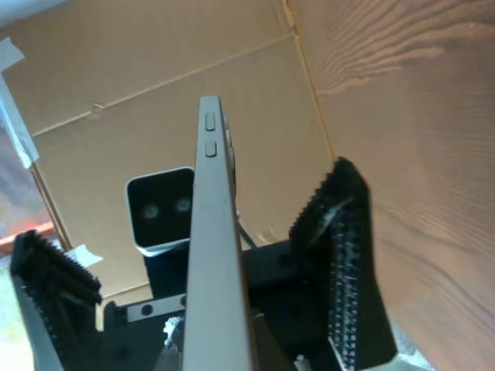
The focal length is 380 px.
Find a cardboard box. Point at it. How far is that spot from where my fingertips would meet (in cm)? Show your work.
Where the fingertips would meet: pixel (209, 342), depth ≈ 9.5 cm
Cardboard box: pixel (129, 54), depth ≈ 74.9 cm
Ahead = object depth − fingertip depth = 74.9 − 9.5 = 65.4 cm
Right of the fingertips ≈ -16.0 cm
Down from the fingertips ≈ -33.0 cm
Distance = √(ahead² + right² + down²) = √(65.4² + (-16.0)² + (-33.0)²) = 75.0 cm
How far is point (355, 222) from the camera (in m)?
0.116
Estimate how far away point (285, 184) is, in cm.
78.0
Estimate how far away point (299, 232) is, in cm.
16.2
